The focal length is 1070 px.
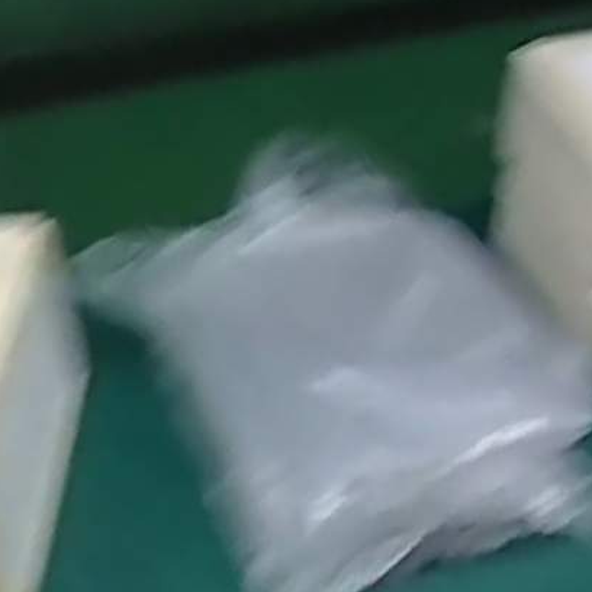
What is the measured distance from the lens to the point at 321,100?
684 millimetres

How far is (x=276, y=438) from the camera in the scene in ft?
1.403

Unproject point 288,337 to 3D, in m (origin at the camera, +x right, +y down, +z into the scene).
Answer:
(-0.003, 0.017, 0.445)

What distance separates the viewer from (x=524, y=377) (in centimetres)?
43.3

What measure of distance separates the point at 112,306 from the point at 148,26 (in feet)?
1.150

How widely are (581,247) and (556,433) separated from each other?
9.3 centimetres

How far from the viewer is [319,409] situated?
42.0 cm

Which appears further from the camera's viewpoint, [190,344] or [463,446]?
[190,344]

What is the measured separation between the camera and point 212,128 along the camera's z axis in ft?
2.230

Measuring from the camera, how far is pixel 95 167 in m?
0.670

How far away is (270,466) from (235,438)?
0.93 inches

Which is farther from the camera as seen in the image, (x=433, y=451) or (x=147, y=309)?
(x=147, y=309)

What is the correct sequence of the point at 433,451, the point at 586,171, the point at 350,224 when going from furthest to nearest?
1. the point at 350,224
2. the point at 586,171
3. the point at 433,451

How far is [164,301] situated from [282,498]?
0.116 metres

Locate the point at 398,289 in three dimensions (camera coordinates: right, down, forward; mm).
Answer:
(43, -3, 457)

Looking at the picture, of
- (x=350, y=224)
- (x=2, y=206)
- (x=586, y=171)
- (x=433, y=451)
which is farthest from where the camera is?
(x=2, y=206)

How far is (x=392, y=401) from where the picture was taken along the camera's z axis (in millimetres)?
415

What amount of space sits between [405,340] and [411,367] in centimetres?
1.3

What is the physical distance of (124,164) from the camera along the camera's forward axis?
26.52 inches

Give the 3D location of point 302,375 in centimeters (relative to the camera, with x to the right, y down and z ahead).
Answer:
(0.3, 3.1, 43.2)

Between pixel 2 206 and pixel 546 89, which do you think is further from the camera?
pixel 2 206

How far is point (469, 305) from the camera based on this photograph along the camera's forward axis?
46.1 cm

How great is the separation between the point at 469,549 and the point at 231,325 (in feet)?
0.433
